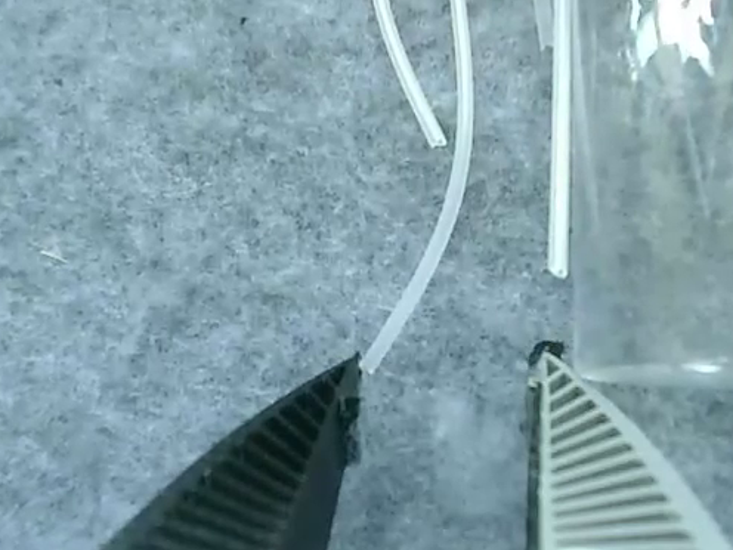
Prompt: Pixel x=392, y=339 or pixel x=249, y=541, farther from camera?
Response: pixel x=392, y=339

